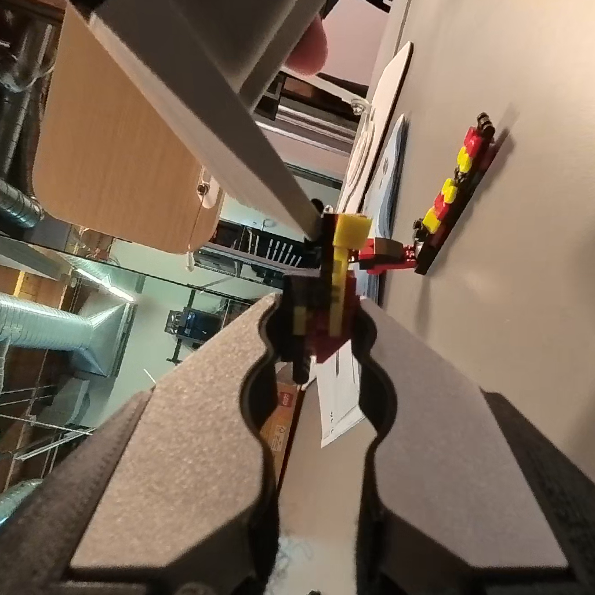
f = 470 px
[INFO] the spot at <163, 218> range from camera (mm): 562
[INFO] farther item, the spot at <126, 99> vs the spot at <398, 103>: spot at <126, 99>
[INFO] the spot at <163, 218> to the spot at <436, 253> dist (mm): 396
[INFO] the spot at <336, 304> depth from viewpoint (mm): 122
[INFO] greater camera distance (the spot at <590, 220>, the spot at <257, 512>): spot at <590, 220>
